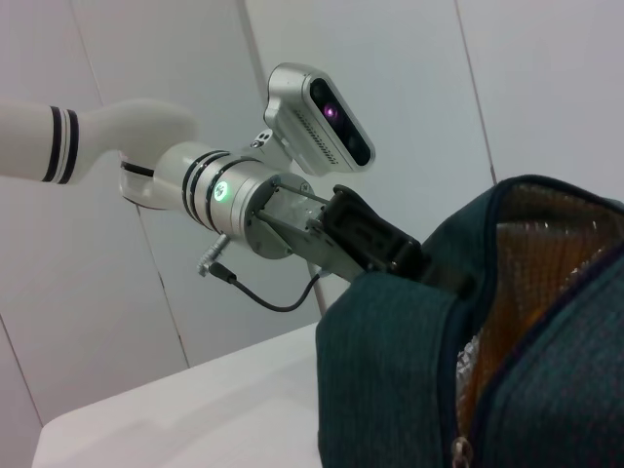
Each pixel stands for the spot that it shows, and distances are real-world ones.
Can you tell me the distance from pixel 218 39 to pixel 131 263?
598mm

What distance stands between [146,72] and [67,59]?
177 mm

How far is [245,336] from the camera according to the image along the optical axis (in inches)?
62.77

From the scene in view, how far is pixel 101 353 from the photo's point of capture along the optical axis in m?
1.52

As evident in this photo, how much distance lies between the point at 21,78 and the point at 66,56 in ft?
0.38

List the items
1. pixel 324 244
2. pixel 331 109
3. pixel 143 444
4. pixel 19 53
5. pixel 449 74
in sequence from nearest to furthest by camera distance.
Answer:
pixel 324 244 < pixel 331 109 < pixel 143 444 < pixel 449 74 < pixel 19 53

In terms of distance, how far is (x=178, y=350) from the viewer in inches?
61.40

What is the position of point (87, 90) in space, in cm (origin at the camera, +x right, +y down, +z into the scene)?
(-54.7, -34.6, 140.7)

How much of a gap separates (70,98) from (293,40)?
0.62 m

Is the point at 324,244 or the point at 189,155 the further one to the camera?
the point at 189,155

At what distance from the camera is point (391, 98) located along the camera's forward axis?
861mm

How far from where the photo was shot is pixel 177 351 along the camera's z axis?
1.56 meters

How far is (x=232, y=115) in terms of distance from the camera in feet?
4.87

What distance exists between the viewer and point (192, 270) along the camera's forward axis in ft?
5.04

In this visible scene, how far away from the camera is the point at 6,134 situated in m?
0.41

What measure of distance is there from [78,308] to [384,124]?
98.3 centimetres

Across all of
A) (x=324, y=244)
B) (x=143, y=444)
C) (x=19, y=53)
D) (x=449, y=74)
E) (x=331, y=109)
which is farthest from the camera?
(x=19, y=53)

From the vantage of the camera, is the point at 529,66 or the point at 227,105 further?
the point at 227,105

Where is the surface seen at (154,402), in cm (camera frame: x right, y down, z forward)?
(-18.4, 18.6, 66.6)

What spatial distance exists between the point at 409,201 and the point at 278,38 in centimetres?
48.0

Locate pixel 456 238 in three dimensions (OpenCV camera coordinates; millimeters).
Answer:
(63, 1, 270)

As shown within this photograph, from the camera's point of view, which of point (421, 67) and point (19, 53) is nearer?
point (421, 67)

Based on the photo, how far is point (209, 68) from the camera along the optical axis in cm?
145.1
